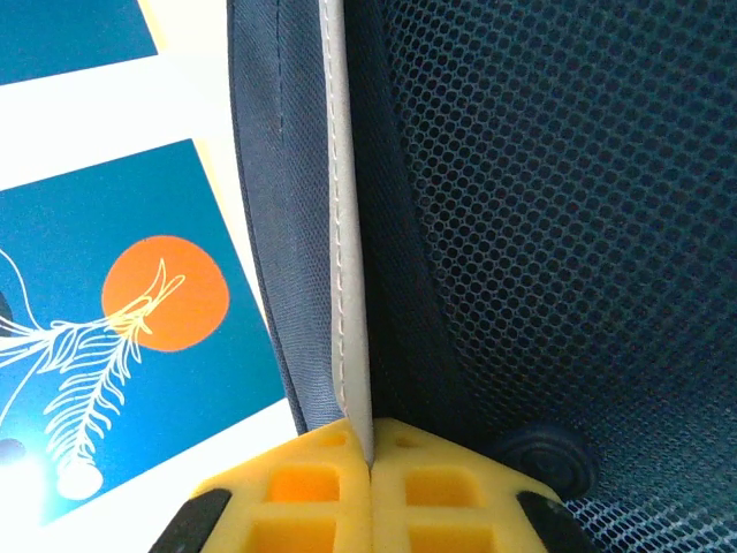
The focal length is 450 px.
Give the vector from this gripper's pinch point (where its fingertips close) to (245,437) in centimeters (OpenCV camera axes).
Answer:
(-18.7, 21.4, 60.3)

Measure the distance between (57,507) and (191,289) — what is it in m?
0.33

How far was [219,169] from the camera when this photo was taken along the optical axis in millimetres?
632

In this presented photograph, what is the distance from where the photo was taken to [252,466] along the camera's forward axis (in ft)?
0.23

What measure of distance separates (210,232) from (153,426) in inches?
11.24

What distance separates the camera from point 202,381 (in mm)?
656

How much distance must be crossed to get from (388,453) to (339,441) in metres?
0.01

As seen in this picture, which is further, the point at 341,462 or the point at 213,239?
the point at 213,239

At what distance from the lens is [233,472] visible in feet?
0.22

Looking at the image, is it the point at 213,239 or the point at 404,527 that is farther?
the point at 213,239

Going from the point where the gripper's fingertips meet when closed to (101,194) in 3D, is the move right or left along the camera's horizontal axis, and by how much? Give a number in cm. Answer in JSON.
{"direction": "left", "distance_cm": 33.9}

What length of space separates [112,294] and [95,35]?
0.32m

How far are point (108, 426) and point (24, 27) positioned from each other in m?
0.50

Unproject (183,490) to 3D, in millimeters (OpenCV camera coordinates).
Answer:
(-270, 316, 663)

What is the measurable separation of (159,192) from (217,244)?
0.332 ft

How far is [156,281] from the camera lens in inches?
24.12

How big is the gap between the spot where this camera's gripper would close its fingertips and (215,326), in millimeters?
605

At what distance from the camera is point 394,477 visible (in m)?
0.07

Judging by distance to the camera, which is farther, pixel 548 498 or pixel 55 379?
pixel 55 379

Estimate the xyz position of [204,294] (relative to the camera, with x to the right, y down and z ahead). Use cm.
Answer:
(-23.0, 2.5, 64.3)

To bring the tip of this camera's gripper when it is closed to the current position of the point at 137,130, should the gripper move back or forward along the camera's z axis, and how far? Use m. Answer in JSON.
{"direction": "forward", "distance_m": 0.488}

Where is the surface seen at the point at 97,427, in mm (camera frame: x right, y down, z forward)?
(-361, 203, 601)

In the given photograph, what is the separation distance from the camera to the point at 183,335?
637 millimetres

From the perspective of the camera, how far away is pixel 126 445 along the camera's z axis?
62.0 cm

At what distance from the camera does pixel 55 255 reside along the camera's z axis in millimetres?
558
